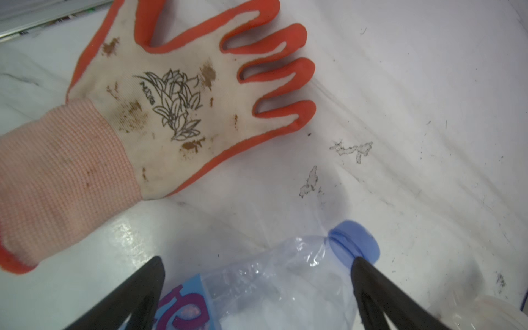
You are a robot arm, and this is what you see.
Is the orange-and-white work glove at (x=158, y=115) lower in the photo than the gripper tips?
no

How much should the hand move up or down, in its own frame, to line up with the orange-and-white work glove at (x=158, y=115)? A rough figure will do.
6 centimeters up

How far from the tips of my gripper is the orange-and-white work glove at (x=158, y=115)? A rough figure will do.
10 centimeters

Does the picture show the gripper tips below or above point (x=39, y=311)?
above

